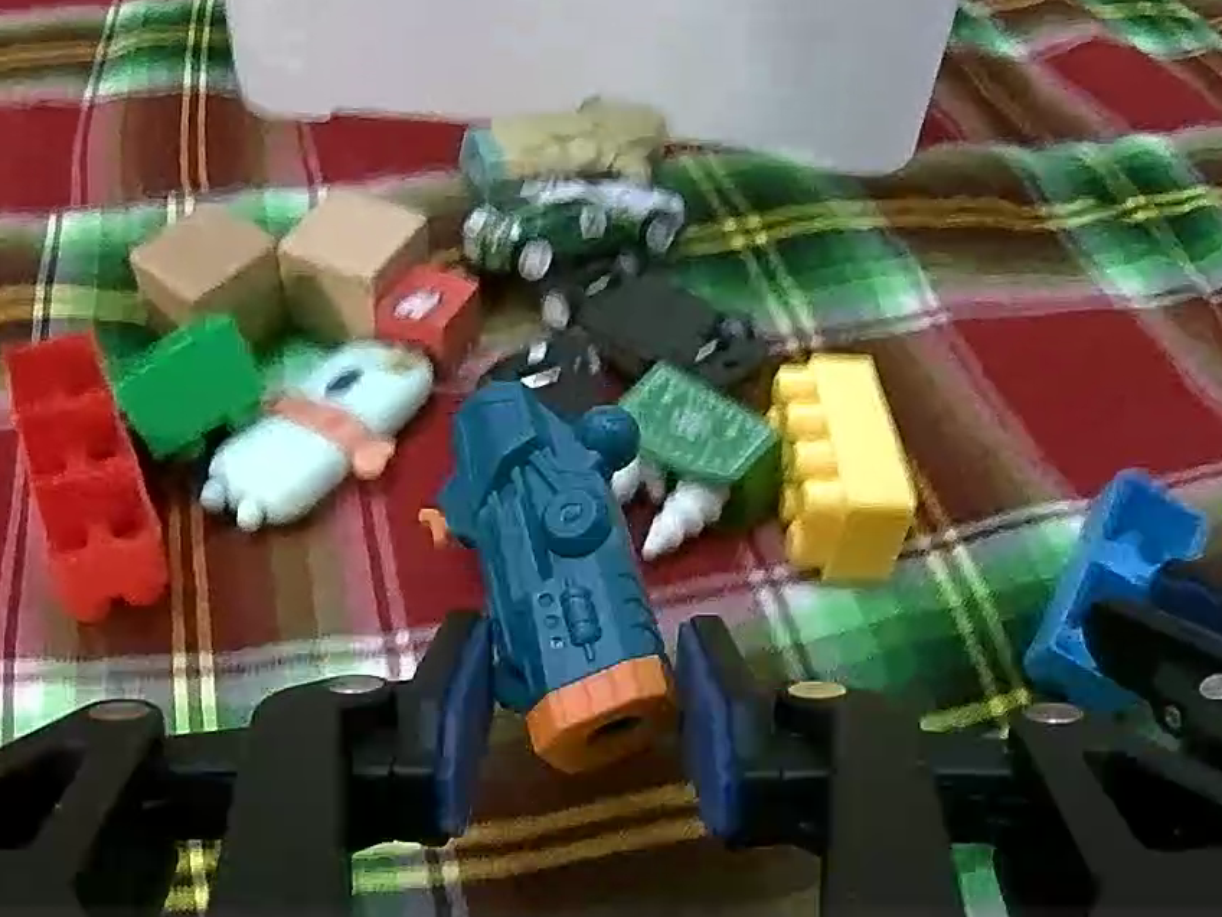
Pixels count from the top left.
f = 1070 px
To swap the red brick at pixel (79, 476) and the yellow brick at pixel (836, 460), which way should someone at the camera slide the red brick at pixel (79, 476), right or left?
Right
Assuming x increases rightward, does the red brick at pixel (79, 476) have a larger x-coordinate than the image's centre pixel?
No
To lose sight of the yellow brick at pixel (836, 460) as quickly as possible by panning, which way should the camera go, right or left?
Left
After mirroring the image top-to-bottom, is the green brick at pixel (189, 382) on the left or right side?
Left
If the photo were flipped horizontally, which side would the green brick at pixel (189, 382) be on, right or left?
Right
